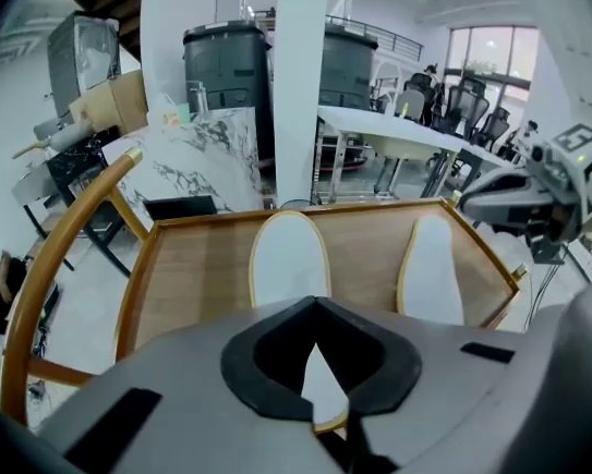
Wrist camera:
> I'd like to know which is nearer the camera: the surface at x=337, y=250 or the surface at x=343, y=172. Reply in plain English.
The surface at x=337, y=250 is closest.
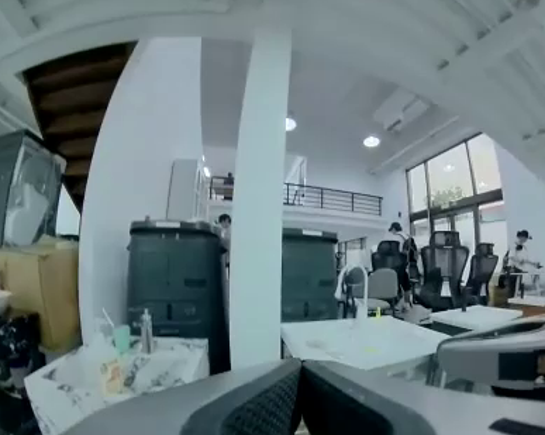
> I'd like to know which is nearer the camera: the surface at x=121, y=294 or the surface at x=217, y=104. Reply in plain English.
The surface at x=121, y=294 is closest.
